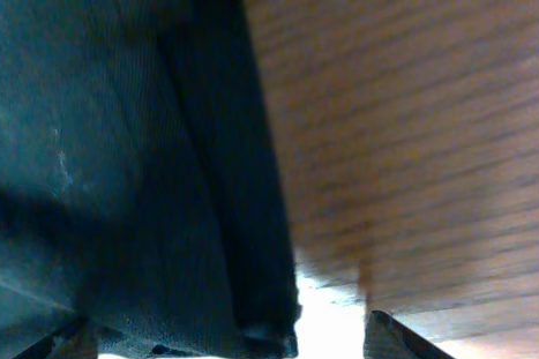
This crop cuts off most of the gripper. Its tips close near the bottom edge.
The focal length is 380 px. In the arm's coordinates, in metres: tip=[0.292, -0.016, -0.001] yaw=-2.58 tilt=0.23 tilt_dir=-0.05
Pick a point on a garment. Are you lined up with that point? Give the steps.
Garment: at (73, 196)
Going straight down, the gripper lands at: (227, 341)
Gap right in the picture ≈ -0.038 m
Gap up in the picture ≈ 0.036 m
Picture right, in the arm's axes = (cos(yaw), sin(yaw)) = (cos(-2.58), sin(-2.58)) = (-0.846, -0.533)
Picture up, in the arm's axes = (-sin(yaw), cos(yaw)) = (0.533, -0.846)
Move = gap right * picture right + gap up * picture up = -0.038 * (-0.846, -0.533) + 0.036 * (0.533, -0.846) = (0.051, -0.010) m
Target = tip + move = (0.292, -0.016) + (0.051, -0.010) = (0.343, -0.026) m
Length of the move = sqrt(0.051^2 + (-0.010)^2) = 0.052 m
Lined up (within 0.02 m)? 0.052 >= 0.02, so no
